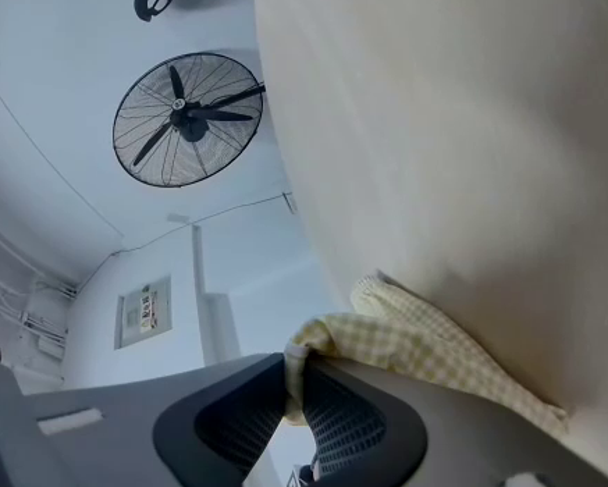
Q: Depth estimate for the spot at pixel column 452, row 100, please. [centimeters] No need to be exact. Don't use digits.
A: Seven centimetres
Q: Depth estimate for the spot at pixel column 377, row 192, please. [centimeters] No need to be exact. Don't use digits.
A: Sixteen centimetres
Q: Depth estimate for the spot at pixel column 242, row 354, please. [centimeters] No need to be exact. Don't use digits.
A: One hundred nine centimetres
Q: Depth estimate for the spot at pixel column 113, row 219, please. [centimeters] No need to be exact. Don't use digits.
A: One hundred thirty-five centimetres
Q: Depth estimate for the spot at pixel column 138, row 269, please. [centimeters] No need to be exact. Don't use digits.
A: One hundred forty-three centimetres
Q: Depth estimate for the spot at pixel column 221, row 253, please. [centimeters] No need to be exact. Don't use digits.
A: One hundred forty-four centimetres
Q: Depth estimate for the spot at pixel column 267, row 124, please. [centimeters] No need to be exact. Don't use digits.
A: One hundred thirty-four centimetres
